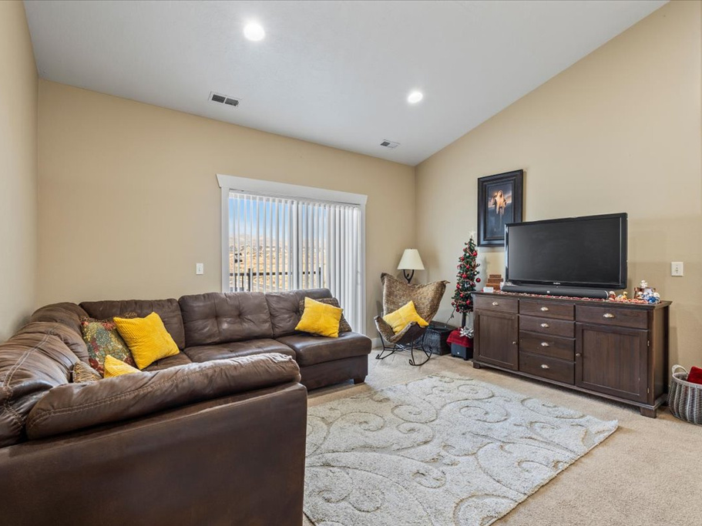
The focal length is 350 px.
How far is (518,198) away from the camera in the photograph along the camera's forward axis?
14.0ft

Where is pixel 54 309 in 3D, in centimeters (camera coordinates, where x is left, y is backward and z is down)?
(215, -254, 33)

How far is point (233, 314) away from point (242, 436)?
249 cm

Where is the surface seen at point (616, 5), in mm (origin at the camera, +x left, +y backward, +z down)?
(-2320, -3082, -2247)

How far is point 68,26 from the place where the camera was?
2.55 metres

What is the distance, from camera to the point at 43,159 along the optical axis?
119 inches

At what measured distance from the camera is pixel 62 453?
3.05 ft

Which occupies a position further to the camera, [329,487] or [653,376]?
[653,376]

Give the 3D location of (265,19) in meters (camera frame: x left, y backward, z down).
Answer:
(0.65, -2.67, -1.85)

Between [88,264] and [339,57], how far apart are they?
116 inches

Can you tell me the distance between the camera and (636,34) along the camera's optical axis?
10.9ft

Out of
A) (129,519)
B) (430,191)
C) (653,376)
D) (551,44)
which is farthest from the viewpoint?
(430,191)

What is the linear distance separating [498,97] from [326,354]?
3.53m

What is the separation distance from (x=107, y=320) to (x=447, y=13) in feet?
12.2

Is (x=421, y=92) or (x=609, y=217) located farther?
(x=421, y=92)

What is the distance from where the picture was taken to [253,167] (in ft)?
13.5

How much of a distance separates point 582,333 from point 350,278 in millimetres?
2777

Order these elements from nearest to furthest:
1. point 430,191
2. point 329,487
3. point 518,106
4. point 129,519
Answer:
point 129,519 → point 329,487 → point 518,106 → point 430,191

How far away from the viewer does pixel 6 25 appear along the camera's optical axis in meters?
1.90

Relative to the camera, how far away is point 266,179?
4.19m

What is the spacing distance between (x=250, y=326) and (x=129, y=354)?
1085 mm

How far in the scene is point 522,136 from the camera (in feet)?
14.0

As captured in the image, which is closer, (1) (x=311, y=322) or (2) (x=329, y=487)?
(2) (x=329, y=487)
